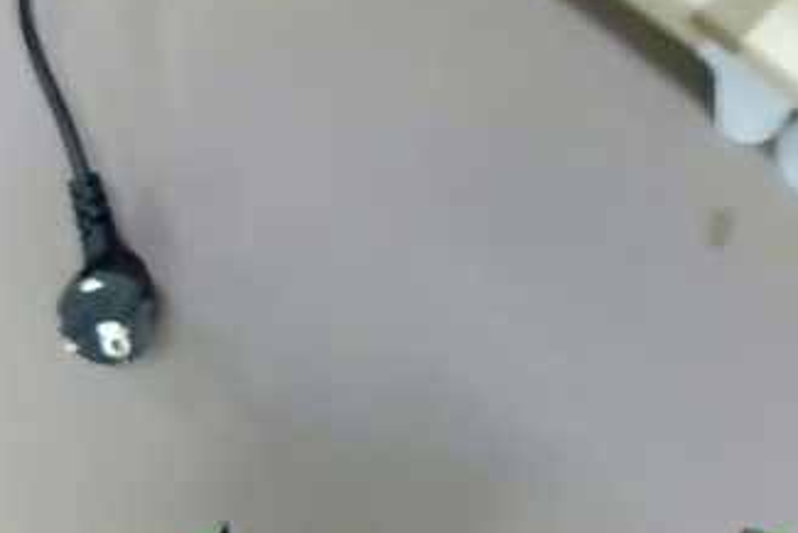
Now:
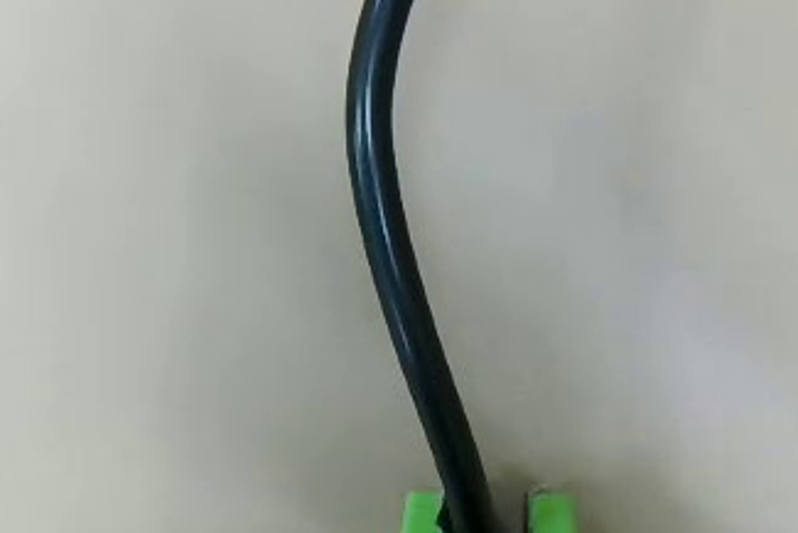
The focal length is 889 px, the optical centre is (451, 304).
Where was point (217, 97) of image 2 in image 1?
[12, 16]
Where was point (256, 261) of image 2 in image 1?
[30, 76]
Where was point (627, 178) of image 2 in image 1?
[176, 12]
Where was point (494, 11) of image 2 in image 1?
out of view
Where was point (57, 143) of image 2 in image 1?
out of view
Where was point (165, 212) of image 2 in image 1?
out of view
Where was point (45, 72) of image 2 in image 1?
out of view
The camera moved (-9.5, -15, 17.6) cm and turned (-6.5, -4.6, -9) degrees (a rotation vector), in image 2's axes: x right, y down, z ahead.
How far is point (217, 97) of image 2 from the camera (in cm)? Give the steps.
Same point in image 1: (12, 16)
Lens distortion: too large to triangulate
Depth by eye ≈ 15.7 cm
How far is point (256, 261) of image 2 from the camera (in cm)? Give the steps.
Same point in image 1: (30, 76)
Lens distortion: too large to triangulate
Depth by eye ≈ 15.8 cm
